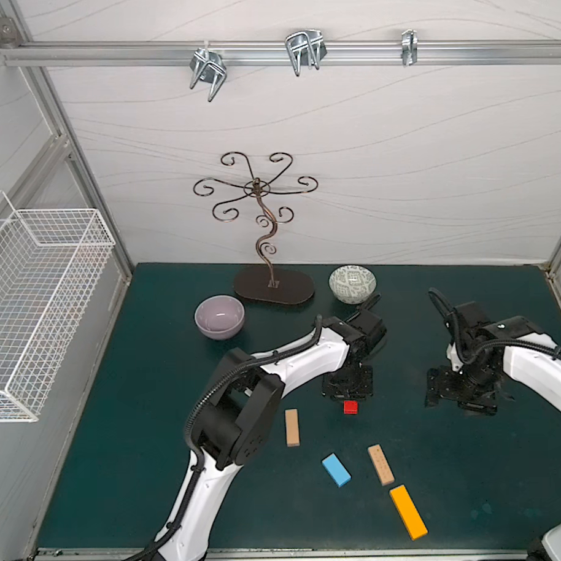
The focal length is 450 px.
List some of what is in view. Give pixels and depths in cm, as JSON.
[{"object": "right natural wood block", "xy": [385, 476], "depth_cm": 86.4}, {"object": "yellow block", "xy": [415, 528], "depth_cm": 80.8}, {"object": "purple bowl", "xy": [220, 316], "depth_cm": 109.1}, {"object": "patterned white green bowl", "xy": [351, 284], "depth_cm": 118.9}, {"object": "blue block", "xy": [337, 471], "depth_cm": 87.2}, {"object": "brown metal jewelry stand", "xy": [291, 286], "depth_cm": 117.9}]
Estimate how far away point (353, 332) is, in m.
0.754
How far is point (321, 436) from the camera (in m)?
0.933
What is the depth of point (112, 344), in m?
1.092
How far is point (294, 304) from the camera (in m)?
1.150
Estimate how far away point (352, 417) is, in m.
0.954
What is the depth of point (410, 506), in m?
0.830
